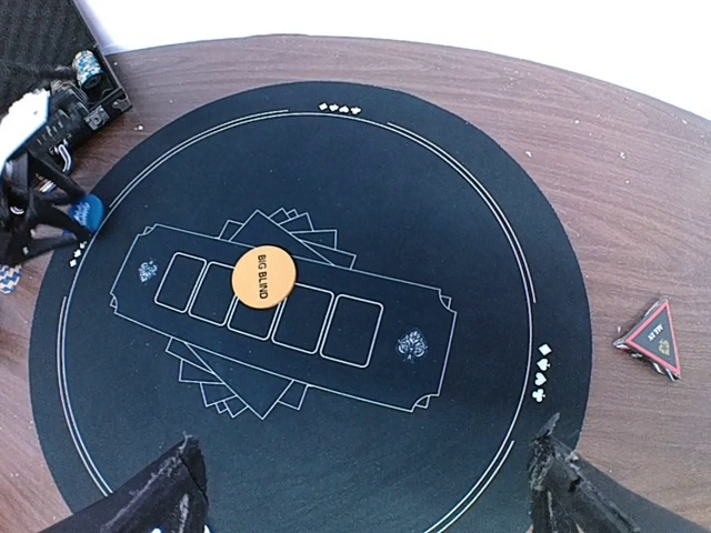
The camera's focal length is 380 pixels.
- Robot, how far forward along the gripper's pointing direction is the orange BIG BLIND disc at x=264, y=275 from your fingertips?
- 18.0 cm
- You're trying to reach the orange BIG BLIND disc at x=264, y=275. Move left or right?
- Left
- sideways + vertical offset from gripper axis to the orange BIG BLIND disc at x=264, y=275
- 7.2 cm to the left; 2.9 cm down
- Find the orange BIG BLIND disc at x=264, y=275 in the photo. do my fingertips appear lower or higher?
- Lower
